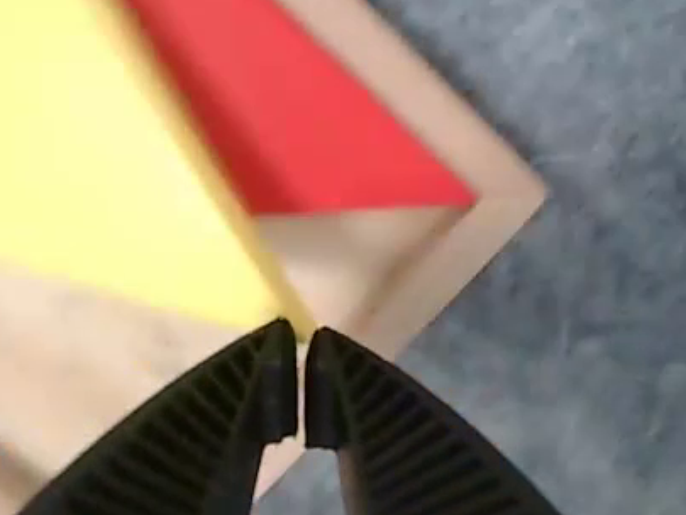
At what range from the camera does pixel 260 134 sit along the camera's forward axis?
143 millimetres

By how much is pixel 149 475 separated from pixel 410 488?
0.100 feet

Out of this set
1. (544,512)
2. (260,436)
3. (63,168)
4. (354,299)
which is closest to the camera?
(544,512)

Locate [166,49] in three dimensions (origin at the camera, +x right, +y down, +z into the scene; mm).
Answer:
(-32, -38, 138)

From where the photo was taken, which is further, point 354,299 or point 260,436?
point 354,299

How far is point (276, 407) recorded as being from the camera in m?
0.114

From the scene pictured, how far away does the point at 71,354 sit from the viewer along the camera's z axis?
0.508 ft

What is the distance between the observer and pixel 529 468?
0.567 feet

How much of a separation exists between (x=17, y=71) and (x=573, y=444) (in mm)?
135

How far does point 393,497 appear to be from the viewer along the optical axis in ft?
0.297

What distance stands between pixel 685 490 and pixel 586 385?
3.7cm

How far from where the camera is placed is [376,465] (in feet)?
0.314

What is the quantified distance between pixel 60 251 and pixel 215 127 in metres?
0.036

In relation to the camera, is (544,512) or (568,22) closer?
(544,512)

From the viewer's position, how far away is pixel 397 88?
0.142 metres

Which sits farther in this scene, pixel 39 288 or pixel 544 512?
pixel 39 288

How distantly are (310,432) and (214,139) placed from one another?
2.26 inches

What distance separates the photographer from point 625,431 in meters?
0.173

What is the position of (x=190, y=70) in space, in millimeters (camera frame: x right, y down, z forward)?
(-28, -34, 139)

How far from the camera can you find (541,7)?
0.473ft

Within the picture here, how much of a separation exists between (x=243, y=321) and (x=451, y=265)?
4.2 centimetres

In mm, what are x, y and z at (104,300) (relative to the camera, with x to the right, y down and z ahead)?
(-47, 9, 152)

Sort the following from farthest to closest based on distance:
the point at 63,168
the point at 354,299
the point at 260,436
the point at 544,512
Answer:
the point at 354,299 → the point at 63,168 → the point at 260,436 → the point at 544,512
